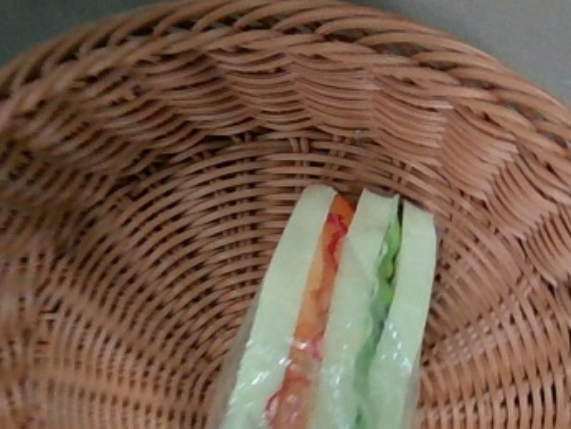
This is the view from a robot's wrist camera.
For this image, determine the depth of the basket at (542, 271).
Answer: About 20.9cm.
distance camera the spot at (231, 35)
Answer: About 18.8cm.
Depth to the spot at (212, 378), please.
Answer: About 24.9cm.
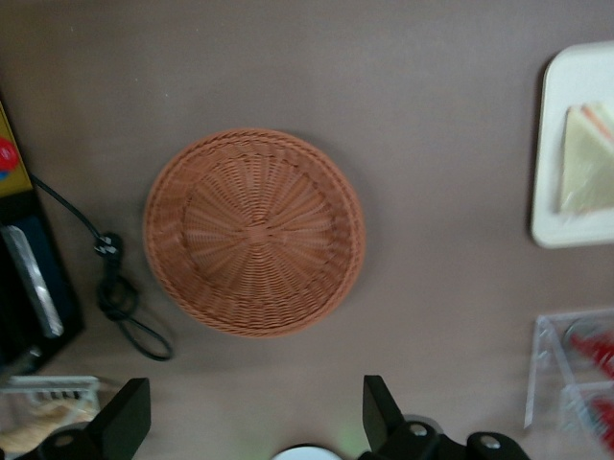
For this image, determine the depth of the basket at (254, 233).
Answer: About 53.5cm.
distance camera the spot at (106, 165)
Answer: About 52.0cm.
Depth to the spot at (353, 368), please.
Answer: About 61.7cm.
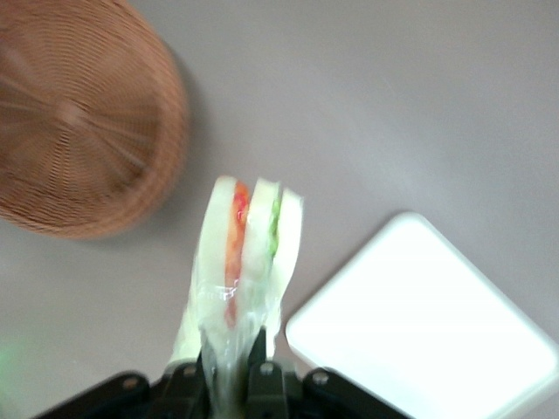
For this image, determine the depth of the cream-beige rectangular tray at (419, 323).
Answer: About 50.0cm.
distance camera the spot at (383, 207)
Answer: About 45.8cm.
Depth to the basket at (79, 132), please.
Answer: About 41.7cm.
